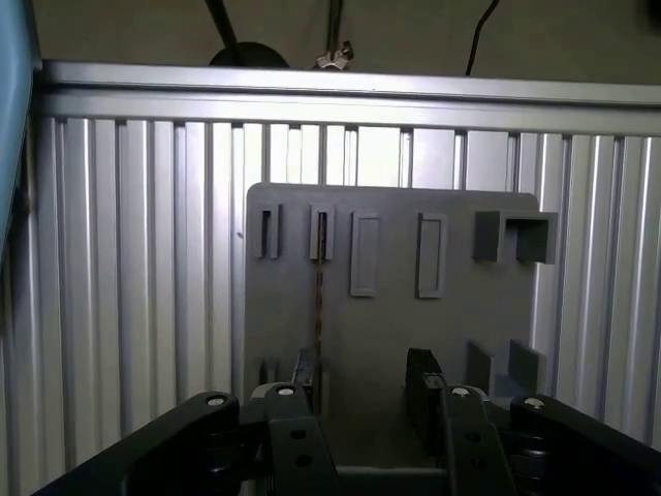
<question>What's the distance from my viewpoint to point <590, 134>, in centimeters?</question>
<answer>30 cm.</answer>
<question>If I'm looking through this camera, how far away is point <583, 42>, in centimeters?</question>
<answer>107 cm.</answer>
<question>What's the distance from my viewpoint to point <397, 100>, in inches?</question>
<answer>11 in.</answer>
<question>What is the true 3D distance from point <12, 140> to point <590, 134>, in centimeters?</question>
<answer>38 cm.</answer>
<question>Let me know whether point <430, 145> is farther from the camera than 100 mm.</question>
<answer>Yes.</answer>
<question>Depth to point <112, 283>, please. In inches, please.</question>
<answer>11 in.</answer>
